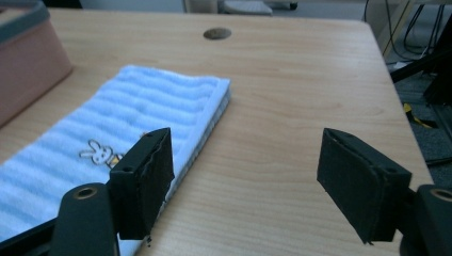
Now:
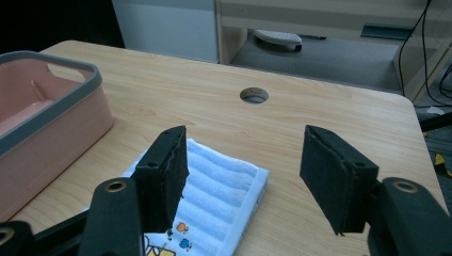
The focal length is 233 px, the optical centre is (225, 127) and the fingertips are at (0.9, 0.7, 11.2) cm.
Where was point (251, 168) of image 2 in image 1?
[213, 79]
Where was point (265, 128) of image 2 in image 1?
[229, 57]
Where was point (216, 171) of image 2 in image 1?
[179, 90]
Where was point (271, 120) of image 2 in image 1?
[235, 50]
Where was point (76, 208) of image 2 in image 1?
[34, 139]
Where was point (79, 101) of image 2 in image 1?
[25, 33]
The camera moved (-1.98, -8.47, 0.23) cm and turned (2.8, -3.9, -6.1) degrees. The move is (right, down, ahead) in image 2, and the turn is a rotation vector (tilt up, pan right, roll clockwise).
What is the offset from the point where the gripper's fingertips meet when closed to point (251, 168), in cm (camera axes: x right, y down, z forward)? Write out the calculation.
In image 1: (213, 79)
Lens distortion: small
With the camera's turn undone = (213, 79) rotated by (-2.8, 3.9, 6.1) degrees = (233, 91)
Shift in y = 91 - 168 = -77 px
Pixels from centre = 91 - 127 = -36 px
Depth = (focal length * move down - pixels from centre * move ahead) / shift = (233 * (-8.47) - (-36) * 0.23) / (-77) = (-1973.51 - (-8.28)) / (-77) = -1965.23 / (-77) = 25.5 cm
Right of the camera = (x - centre x) * depth / focal length = (251 - 225) * 25.5 / 233 = 2.8 cm
Down from the camera = (y - centre y) * depth / focal length = (168 - 127) * 25.5 / 233 = 4.5 cm
Offset = (right, down, depth) - fingertips = (2.8, 4.5, 25.5) - (0.9, 0.7, 11.2) = (1.9, 3.8, 14.3) cm
Between the fingers? no
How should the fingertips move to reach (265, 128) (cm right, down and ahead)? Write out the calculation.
In image 1: (229, 57)
Lens distortion: small
With the camera's turn undone = (229, 57) rotated by (-2.8, 3.9, 6.1) degrees = (251, 71)
Shift in y = 71 - 128 = -57 px
Pixels from centre = 71 - 127 = -56 px
Depth = (focal length * move down - pixels from centre * move ahead) / shift = (233 * (-8.47) - (-56) * 0.23) / (-57) = (-1973.51 - (-12.88)) / (-57) = -1960.63 / (-57) = 34.4 cm
Right of the camera = (x - centre x) * depth / focal length = (265 - 225) * 34.4 / 233 = 5.9 cm
Down from the camera = (y - centre y) * depth / focal length = (128 - 127) * 34.4 / 233 = 0.1 cm
Offset = (right, down, depth) - fingertips = (5.9, 0.1, 34.4) - (0.9, 0.7, 11.2) = (5.0, -0.6, 23.2) cm
Between the fingers? no
